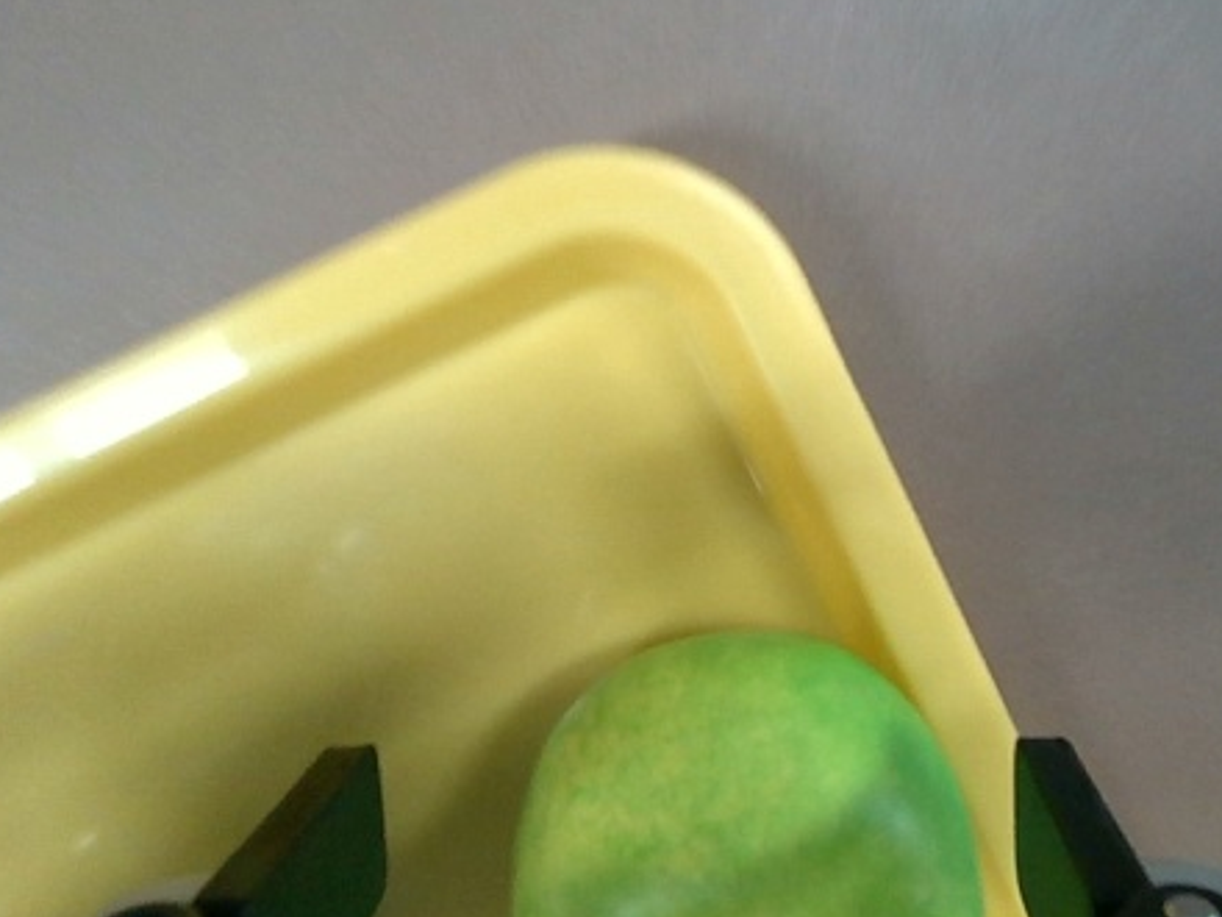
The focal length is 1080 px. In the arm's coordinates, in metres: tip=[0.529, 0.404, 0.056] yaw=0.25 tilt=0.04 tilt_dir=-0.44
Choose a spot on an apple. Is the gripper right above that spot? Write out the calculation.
Apple: pixel (740, 832)
Spot straight below the gripper: (700, 756)
Error right in the image ≈ 0.006 m
Error up in the image ≈ -0.008 m
Image right, in the arm's axes = (cos(yaw), sin(yaw)) = (cos(0.25), sin(0.25)) = (0.969, 0.247)
Image up, in the arm's axes = (-sin(yaw), cos(yaw)) = (-0.247, 0.969)
Move = error right × image right + error up × image up = 0.006 × (0.969, 0.247) + (-0.008) × (-0.247, 0.969) = (0.008, -0.006) m
Goal = tip + move = (0.529, 0.404) + (0.008, -0.006) = (0.537, 0.398) m
Length of the move = √(0.008² + (-0.006)²) = 0.010 m
Lined up (within 0.02 m)? 0.010 < 0.02, so yes
